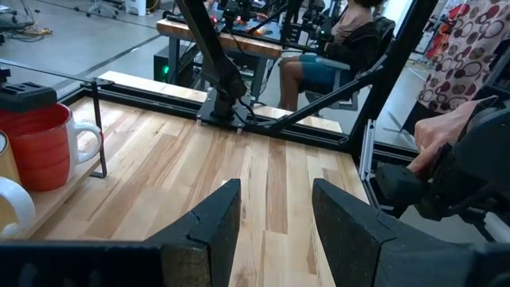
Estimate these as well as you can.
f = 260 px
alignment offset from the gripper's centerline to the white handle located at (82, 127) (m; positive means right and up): [-0.25, -0.04]
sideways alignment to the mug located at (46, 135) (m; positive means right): -0.26
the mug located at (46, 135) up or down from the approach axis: down
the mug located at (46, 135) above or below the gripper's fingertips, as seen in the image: above
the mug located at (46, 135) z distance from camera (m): 0.30
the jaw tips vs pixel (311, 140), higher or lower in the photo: lower
